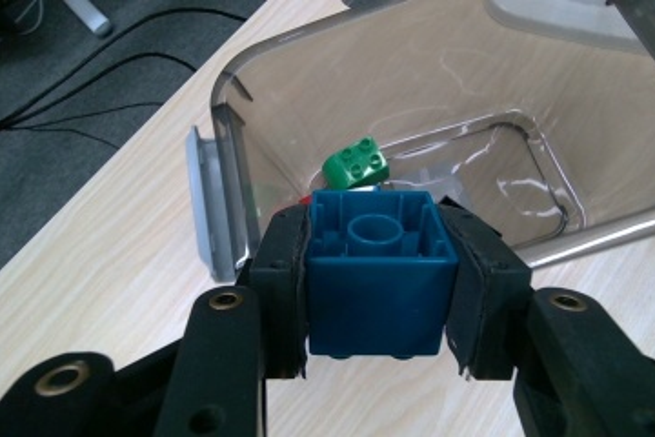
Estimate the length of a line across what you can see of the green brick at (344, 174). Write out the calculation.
Physical size ≈ 5.0 cm
Endpoints: (325, 185), (381, 155)
Apparent size = sqrt((381 - 325)^2 + (185 - 155)^2) = 64 px
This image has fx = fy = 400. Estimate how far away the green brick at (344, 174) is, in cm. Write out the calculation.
Distance = focal length * physical size / apparent size = 400 * 5.0 / 64 = 31.2 cm
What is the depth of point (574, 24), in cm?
31.3
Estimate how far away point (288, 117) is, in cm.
27.4
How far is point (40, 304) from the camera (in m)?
0.348
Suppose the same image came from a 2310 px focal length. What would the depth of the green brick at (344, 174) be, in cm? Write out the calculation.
Distance = focal length * physical size / apparent size = 2310 * 5.0 / 64 = 180.5 cm
